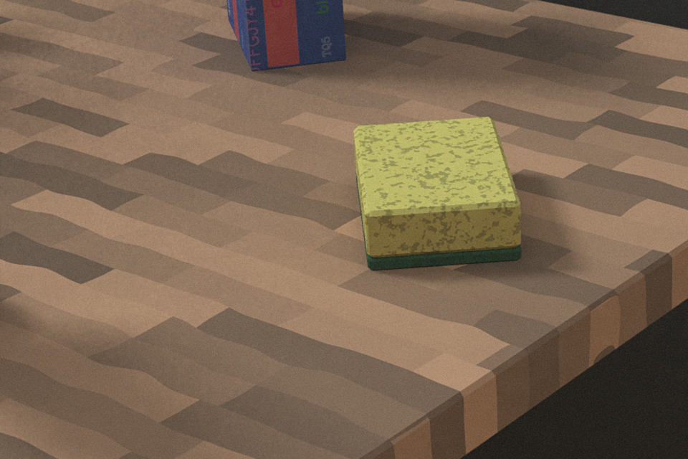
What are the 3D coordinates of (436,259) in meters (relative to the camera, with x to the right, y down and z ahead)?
(0.041, 0.014, 0.870)

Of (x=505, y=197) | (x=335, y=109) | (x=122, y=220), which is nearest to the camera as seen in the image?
(x=505, y=197)

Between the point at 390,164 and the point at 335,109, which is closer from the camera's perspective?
the point at 390,164

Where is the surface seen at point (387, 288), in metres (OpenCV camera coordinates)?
(0.019, 0.026, 0.855)

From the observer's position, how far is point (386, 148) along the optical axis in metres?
0.926

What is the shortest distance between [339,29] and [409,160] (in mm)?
225

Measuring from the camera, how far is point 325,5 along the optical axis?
3.642 feet

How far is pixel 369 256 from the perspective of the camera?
0.872m

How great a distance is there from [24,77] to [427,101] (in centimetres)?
24.2

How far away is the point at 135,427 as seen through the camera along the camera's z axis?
0.758 m

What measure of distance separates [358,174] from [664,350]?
633 millimetres

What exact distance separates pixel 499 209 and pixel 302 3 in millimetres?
288

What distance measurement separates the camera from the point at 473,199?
0.865 metres

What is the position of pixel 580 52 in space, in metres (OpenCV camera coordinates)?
(0.135, -0.101, 1.116)

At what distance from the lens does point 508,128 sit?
101.8cm

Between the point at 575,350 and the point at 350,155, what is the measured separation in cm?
21.4

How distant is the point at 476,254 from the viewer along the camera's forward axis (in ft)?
2.854

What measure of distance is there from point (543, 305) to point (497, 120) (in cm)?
21.7

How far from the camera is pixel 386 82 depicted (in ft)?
3.573

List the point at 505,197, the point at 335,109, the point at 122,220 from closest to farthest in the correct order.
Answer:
the point at 505,197 → the point at 122,220 → the point at 335,109

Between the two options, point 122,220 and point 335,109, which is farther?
point 335,109

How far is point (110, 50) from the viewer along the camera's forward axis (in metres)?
1.166
